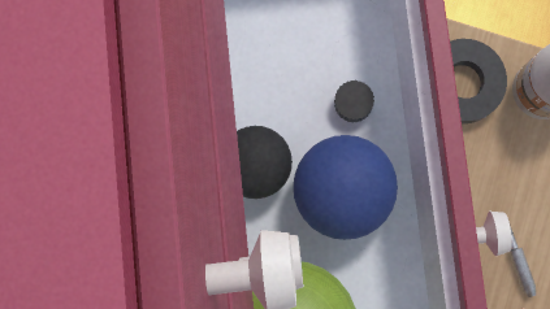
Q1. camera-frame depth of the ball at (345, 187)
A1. Somewhere near 0.524 meters.

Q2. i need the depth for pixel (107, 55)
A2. Looks like 0.232 meters.

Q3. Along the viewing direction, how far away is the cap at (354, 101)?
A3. Maybe 0.580 meters.

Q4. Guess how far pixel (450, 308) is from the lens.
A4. Approximately 0.496 meters.

